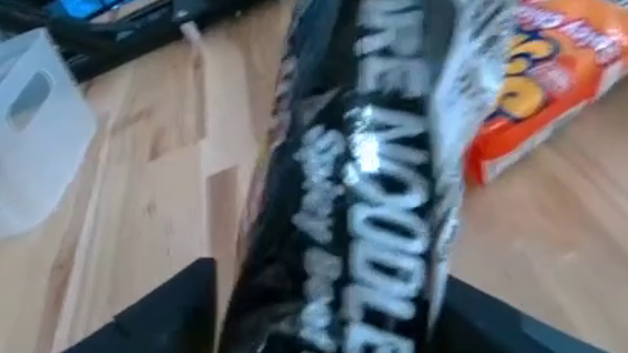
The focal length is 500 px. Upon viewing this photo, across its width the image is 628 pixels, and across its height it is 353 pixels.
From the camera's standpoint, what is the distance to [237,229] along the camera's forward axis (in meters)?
0.25

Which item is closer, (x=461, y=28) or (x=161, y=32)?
(x=461, y=28)

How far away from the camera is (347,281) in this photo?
0.07m

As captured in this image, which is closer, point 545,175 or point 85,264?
point 545,175

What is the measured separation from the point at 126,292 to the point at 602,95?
0.24 metres

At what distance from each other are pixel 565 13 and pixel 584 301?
12.4 centimetres

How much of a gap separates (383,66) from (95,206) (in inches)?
11.06

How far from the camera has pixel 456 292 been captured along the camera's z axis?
88 mm

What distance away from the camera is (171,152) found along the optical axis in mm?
328

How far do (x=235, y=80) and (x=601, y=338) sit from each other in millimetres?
278

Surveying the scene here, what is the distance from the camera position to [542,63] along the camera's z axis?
0.21 m

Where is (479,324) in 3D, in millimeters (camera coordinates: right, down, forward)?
(24, 22, 75)

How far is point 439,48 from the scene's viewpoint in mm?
79

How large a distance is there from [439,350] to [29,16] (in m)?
0.47

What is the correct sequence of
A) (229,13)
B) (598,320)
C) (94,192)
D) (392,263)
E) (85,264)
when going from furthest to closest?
(229,13) > (94,192) > (85,264) > (598,320) > (392,263)

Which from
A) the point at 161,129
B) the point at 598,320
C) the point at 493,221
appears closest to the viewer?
the point at 598,320

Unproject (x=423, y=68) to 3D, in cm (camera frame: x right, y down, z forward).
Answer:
(1.6, -1.6, 7.7)

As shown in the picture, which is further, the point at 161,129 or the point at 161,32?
the point at 161,32

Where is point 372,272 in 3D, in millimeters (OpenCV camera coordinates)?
(8, 14, 72)

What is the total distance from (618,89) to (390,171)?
209mm

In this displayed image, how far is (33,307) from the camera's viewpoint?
0.855ft

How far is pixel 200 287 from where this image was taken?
0.08 meters

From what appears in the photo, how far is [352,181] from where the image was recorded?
0.245 ft
